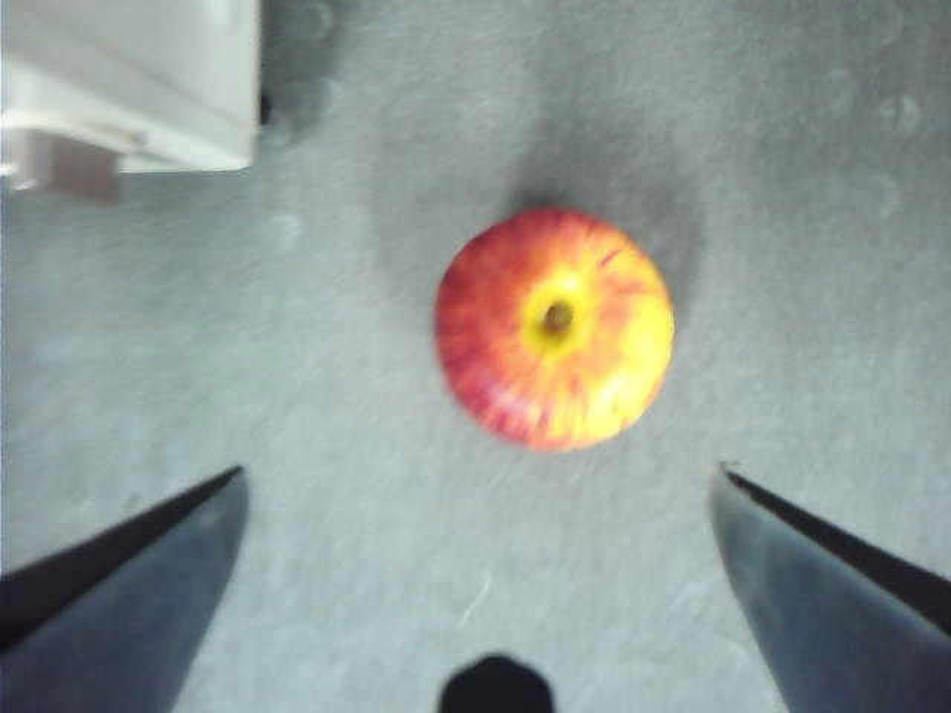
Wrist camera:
- the cream-white oven located at (128,82) from fingertips, gripper axes: 0.089 meters to the left, 0.075 meters up, 0.066 meters forward
